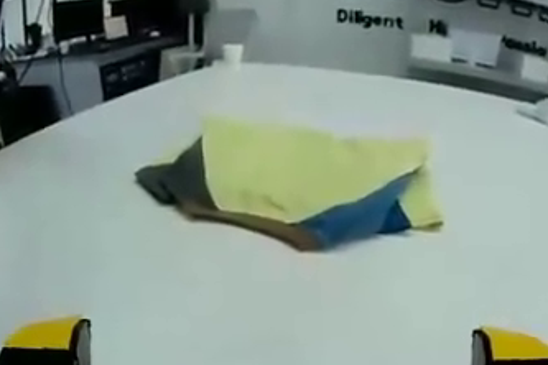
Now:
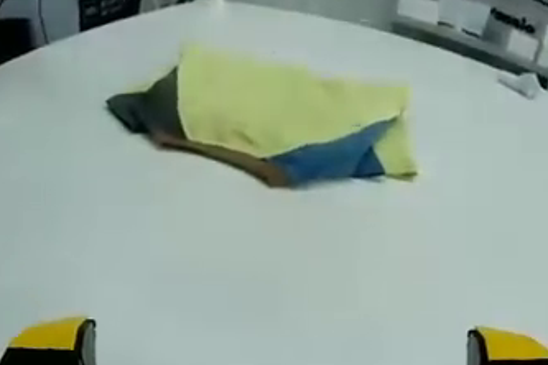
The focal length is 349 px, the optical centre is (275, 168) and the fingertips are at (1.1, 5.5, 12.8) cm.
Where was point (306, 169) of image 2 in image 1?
[334, 231]
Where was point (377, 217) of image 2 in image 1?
[407, 271]
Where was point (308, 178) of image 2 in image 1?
[337, 239]
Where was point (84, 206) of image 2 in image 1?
[120, 278]
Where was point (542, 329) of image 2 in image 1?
out of view
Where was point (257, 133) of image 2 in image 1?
[284, 199]
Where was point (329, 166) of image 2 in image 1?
[357, 225]
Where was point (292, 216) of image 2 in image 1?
[322, 278]
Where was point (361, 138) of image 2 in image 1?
[386, 194]
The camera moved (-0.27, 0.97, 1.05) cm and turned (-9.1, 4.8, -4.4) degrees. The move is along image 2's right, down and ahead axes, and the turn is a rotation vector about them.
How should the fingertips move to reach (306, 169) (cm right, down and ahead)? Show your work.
In image 1: (334, 231)
Lens distortion: small
With the camera's turn undone = (334, 231) rotated by (9.1, -4.8, 4.4) degrees = (301, 178)
Parallax in y = 178 - 169 = 9 px, too small to triangulate
Depth by eye ≈ 31.8 cm
Right of the camera = (x - centre x) × depth / focal length = (306 - 275) × 31.8 / 349 = 2.8 cm
Down from the camera = (y - centre y) × depth / focal length = (169 - 168) × 31.8 / 349 = 0.1 cm
From the fingertips = (right, down, depth) - fingertips = (2.8, 0.1, 31.8) - (1.1, 5.5, 12.8) = (1.7, -5.4, 19.0) cm
Between the fingers? no
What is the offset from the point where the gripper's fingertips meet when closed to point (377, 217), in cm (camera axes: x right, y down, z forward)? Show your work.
In image 1: (407, 271)
Lens distortion: too large to triangulate
Depth by eye ≈ 28.8 cm
Right of the camera ≈ 8.8 cm
Down from the camera ≈ 4.2 cm
From the fingertips = (right, down, depth) - fingertips = (8.8, 4.2, 28.8) - (1.1, 5.5, 12.8) = (7.7, -1.3, 16.0) cm
Between the fingers? no
